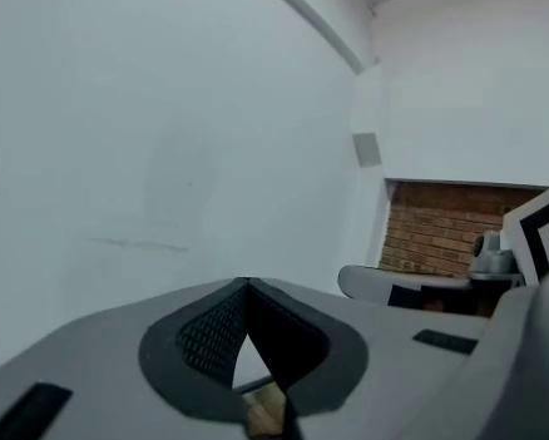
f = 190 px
Query: For the log: distance between the spot at (135, 201) and the spot at (395, 217) (cm)? A rough figure will do.
Result: ~138 centimeters
Query: farther from camera: the spot at (82, 232) or the spot at (330, 68)?
Result: The spot at (330, 68) is farther.
Query: Need depth of the spot at (405, 243) from the camera. Measure in cm. A rough figure will do.
Result: Looks like 111 centimeters.
Query: distance from camera to the spot at (395, 217) (cm)? A rough figure will do.
Result: About 117 centimeters from the camera.
Query: Give me the depth of the spot at (133, 270). Measure in cm. A rough figure will do.
Result: Approximately 46 centimeters.
